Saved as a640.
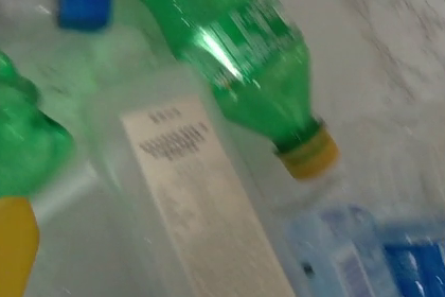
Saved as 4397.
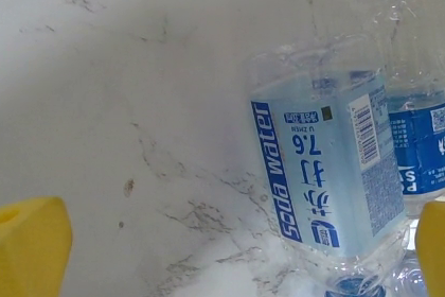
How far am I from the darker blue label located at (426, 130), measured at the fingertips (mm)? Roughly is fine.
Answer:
157
